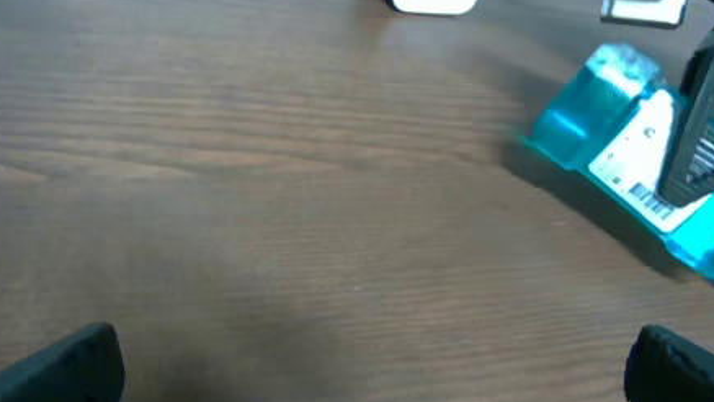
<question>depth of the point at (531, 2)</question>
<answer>From where the picture was taken, the point at (531, 2) is about 55.7 centimetres away.</answer>
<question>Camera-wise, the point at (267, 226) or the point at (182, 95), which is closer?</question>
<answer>Measured from the camera, the closer of the point at (267, 226) and the point at (182, 95) is the point at (267, 226).</answer>
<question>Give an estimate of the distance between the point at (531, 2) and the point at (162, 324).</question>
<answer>Going straight from the point at (531, 2) to the point at (162, 324) covers 50.0 centimetres.</answer>
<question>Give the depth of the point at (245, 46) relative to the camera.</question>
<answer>The depth of the point at (245, 46) is 39.4 centimetres.</answer>
